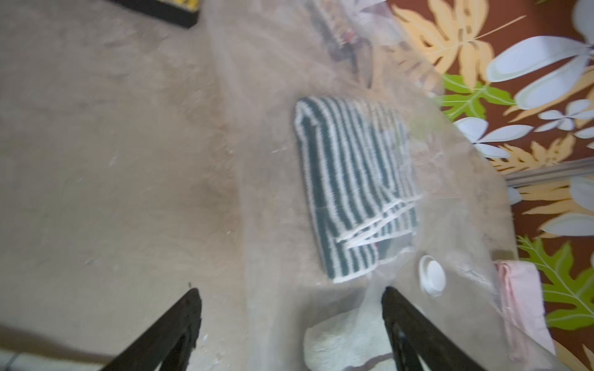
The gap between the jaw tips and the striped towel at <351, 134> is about 198 mm.
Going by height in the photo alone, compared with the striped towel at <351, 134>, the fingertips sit lower.
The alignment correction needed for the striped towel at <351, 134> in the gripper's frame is 68 mm to the right and 23 mm up.
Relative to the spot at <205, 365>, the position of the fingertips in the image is higher.
